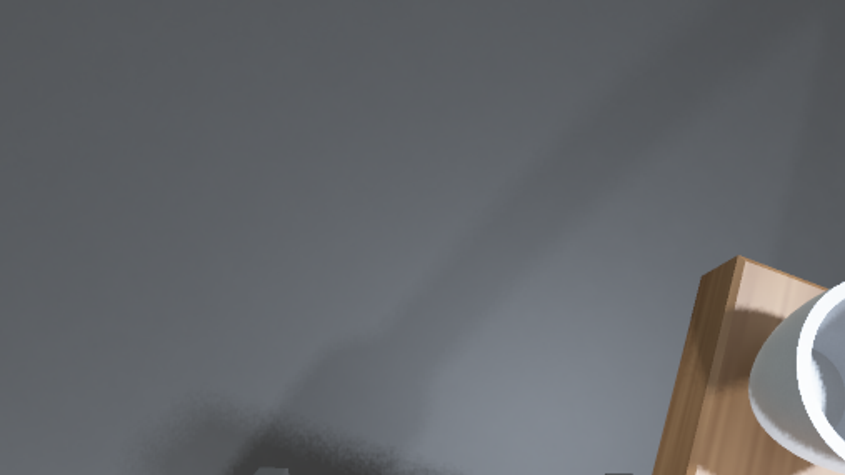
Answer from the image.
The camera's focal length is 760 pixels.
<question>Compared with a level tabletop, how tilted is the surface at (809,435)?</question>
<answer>87 degrees</answer>
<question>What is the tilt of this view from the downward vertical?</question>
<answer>19 degrees</answer>
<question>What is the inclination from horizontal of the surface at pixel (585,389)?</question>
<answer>0 degrees</answer>
